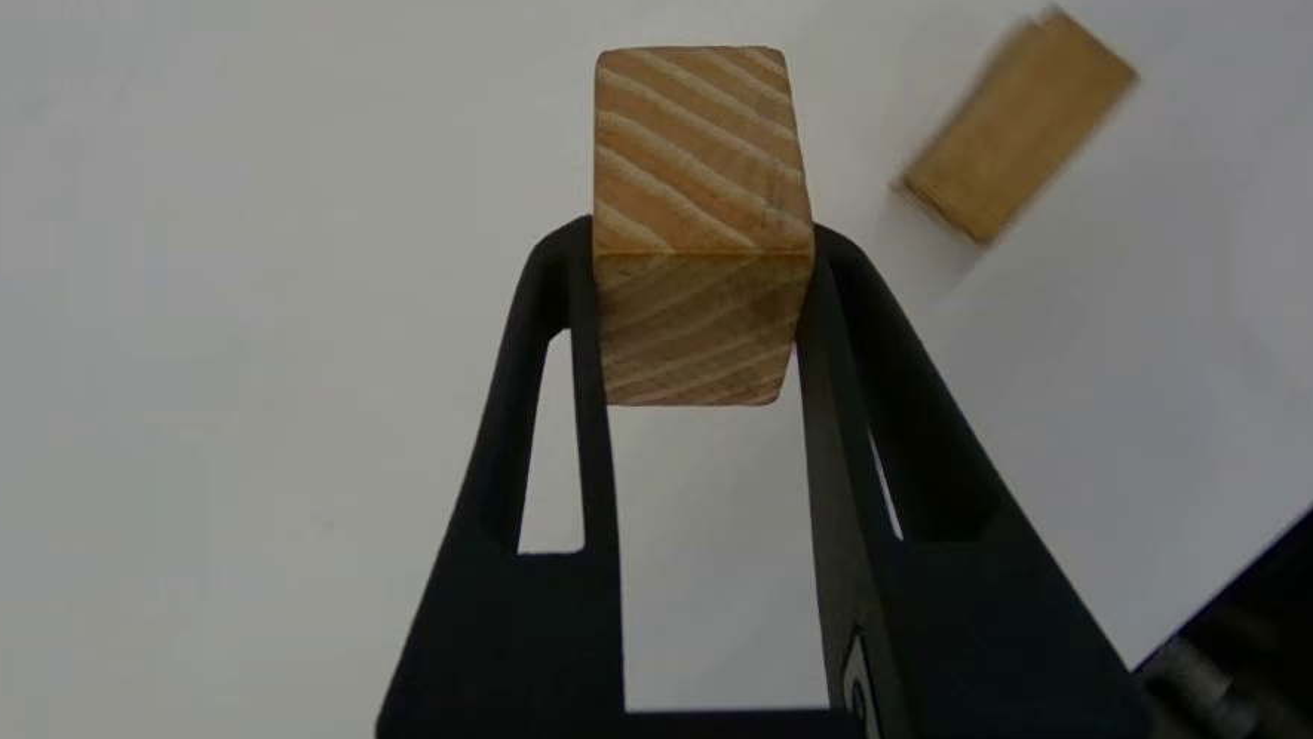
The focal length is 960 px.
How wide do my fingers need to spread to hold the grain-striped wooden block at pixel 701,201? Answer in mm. 26
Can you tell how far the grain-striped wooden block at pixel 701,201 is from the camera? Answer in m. 0.116
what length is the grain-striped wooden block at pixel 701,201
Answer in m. 0.049
